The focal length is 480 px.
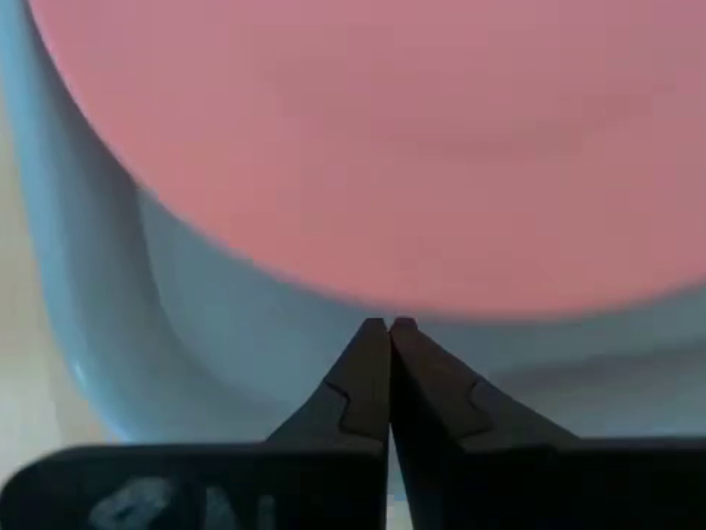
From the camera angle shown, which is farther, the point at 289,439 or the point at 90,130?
the point at 90,130

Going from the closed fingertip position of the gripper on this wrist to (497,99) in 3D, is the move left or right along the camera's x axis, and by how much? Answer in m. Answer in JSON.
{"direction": "right", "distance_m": 0.029}

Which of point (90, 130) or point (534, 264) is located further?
point (90, 130)

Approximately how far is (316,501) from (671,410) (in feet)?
0.391

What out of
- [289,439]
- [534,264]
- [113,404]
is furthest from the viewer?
[113,404]

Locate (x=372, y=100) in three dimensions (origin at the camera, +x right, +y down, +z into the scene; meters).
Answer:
(0.005, -0.044, 0.130)

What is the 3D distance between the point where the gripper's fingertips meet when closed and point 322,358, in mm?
35

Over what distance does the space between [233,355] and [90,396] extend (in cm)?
4.1

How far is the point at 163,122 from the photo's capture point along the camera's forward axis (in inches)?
4.89

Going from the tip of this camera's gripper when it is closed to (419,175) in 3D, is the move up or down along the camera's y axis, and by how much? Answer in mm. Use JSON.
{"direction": "up", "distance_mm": 42}

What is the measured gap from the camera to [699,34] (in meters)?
0.123

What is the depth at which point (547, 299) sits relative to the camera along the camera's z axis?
0.109 metres

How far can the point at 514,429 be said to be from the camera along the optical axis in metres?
0.061

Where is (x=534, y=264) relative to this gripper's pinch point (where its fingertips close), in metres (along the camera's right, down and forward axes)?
(0.032, -0.019, 0.001)

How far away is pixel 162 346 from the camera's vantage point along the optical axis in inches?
5.57

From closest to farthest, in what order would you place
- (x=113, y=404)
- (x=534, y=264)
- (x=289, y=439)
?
(x=289, y=439), (x=534, y=264), (x=113, y=404)

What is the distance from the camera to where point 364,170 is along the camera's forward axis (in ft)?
0.416

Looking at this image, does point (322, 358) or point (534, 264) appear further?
point (322, 358)

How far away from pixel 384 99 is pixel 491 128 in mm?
30

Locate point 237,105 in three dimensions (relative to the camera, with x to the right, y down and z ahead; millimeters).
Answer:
(-31, -43, 127)

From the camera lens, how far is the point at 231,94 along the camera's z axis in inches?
5.03

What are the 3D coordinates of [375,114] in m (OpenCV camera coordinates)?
(0.006, -0.041, 0.130)

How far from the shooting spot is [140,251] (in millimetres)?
145

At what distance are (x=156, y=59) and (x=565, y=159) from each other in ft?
0.363

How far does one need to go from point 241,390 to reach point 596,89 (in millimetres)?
129

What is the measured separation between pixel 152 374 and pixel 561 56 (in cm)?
14.3

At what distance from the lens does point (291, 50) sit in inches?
5.14
